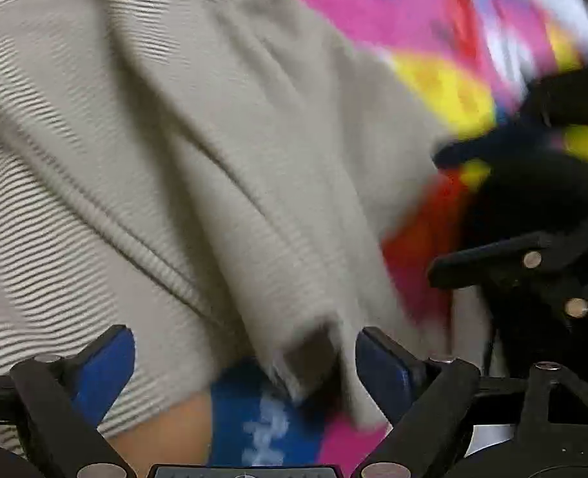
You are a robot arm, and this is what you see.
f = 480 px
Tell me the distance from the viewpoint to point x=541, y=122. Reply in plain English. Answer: Estimated at 20.8 centimeters.
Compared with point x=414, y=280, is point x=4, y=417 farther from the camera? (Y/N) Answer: N
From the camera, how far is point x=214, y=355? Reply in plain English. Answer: It's about 21.4 centimeters away.
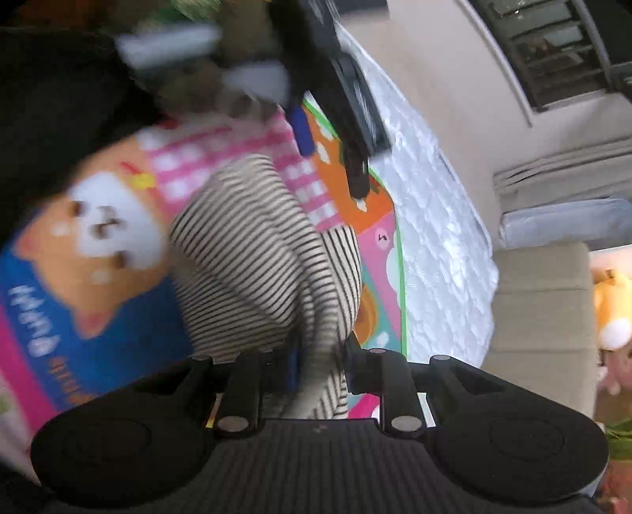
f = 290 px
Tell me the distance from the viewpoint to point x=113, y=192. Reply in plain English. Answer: Estimated at 20.8 centimeters.
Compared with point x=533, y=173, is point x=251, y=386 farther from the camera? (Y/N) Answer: N
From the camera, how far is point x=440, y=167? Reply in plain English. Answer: It's about 62.5 centimeters away.
